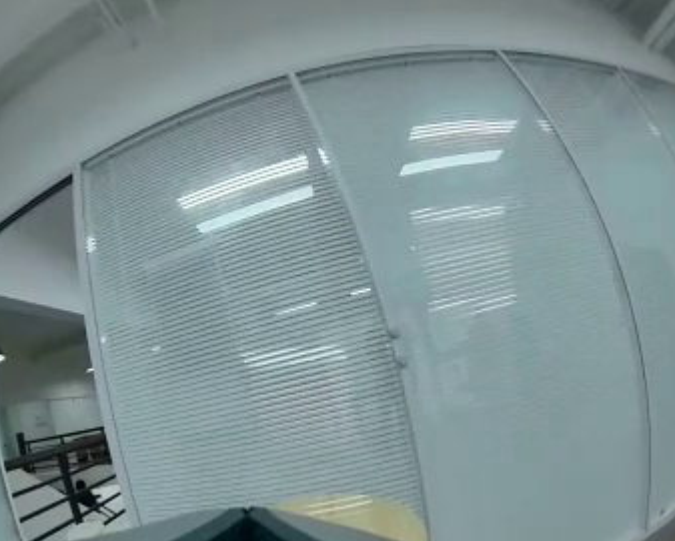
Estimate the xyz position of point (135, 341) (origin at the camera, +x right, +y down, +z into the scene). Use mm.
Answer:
(-775, 244, 975)

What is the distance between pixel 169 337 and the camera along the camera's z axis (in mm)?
993

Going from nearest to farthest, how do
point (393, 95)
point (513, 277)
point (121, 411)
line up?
point (121, 411) → point (513, 277) → point (393, 95)

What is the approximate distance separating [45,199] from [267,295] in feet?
4.403

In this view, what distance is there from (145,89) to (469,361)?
1.885 m

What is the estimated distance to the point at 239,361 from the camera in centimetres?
99.2

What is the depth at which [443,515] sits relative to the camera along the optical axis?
2.899 ft

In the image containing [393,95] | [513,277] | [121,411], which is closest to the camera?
[121,411]

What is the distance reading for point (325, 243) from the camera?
1135mm

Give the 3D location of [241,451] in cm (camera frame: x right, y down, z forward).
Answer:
(-31.7, 63.4, 89.6)

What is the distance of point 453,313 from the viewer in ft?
3.591

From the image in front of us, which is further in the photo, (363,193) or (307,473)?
(363,193)

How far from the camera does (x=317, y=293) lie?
1.080 meters

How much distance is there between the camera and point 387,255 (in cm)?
113.6

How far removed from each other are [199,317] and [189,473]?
0.611m

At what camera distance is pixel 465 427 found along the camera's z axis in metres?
0.983

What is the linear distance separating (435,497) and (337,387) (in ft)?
1.793

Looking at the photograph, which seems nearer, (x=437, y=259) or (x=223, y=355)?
(x=223, y=355)

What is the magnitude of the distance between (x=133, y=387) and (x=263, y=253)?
735mm

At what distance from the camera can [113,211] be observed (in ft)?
3.714

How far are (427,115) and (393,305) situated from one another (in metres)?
0.843

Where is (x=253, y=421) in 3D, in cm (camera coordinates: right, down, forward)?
(-27.7, 52.2, 93.3)

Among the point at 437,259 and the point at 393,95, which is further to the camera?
the point at 393,95
